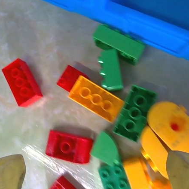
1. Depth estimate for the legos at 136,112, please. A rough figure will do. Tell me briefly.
Maybe 0.20 m.
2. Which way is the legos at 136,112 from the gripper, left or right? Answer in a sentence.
The answer is right.
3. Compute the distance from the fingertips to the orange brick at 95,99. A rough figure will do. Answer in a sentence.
The orange brick at 95,99 is 0.12 m away.
